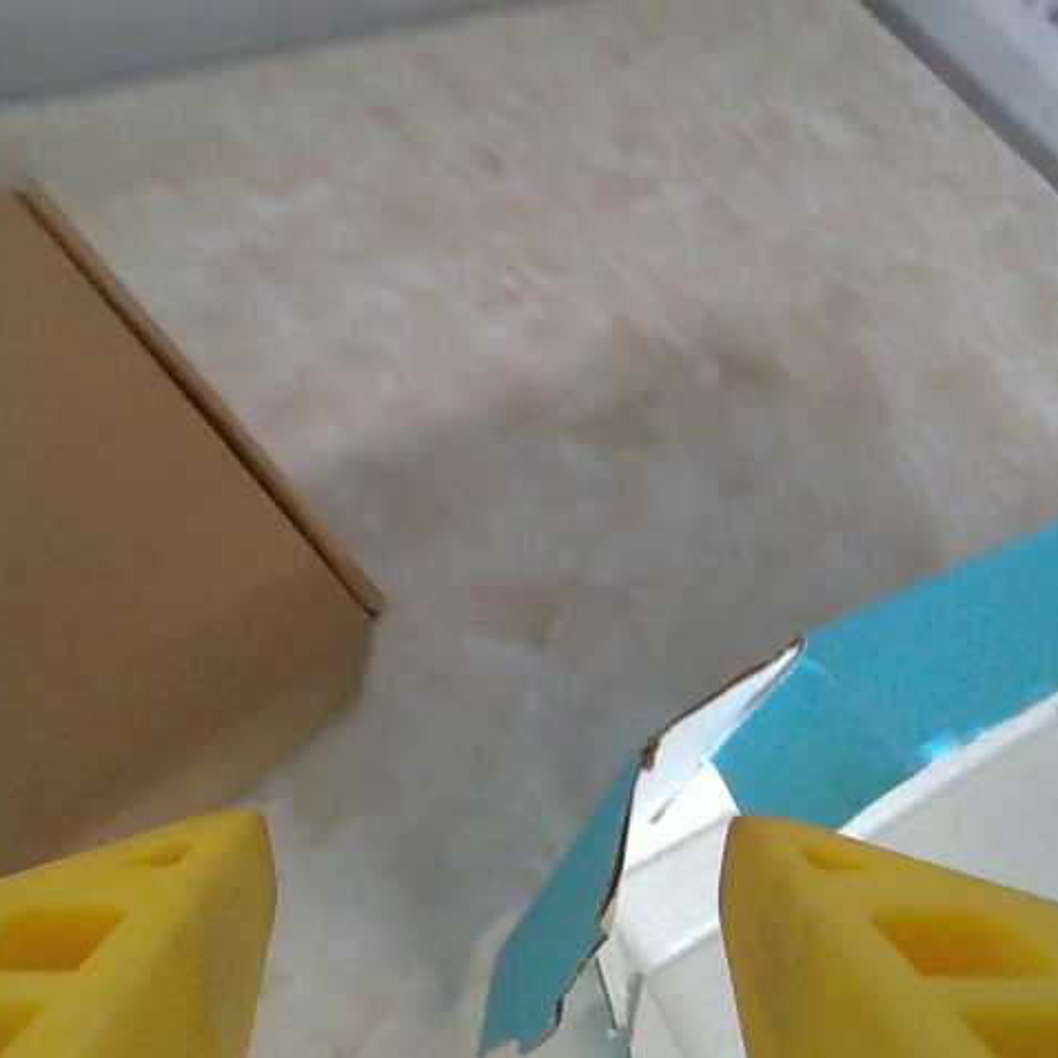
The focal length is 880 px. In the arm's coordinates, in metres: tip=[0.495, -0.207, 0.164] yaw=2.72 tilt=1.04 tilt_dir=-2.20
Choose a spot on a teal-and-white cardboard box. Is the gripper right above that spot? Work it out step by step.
Teal-and-white cardboard box: pixel (961, 726)
Where the gripper would land: (294, 973)
Gap right in the picture ≈ 0.073 m
Gap up in the picture ≈ 0.024 m
Picture right, in the arm's axes = (cos(yaw), sin(yaw)) = (cos(2.72), sin(2.72)) = (-0.912, 0.409)
Picture up, in the arm's axes = (-sin(yaw), cos(yaw)) = (-0.409, -0.912)
Move = gap right × picture right + gap up × picture up = 0.073 × (-0.912, 0.409) + 0.024 × (-0.409, -0.912) = (-0.076, 0.008) m
Target = tip + move = (0.495, -0.207) + (-0.076, 0.008) = (0.419, -0.199) m
Length of the move = √((-0.076)² + 0.008²) = 0.076 m
Lined up (within 0.02 m)? 0.076 ≥ 0.02, so no
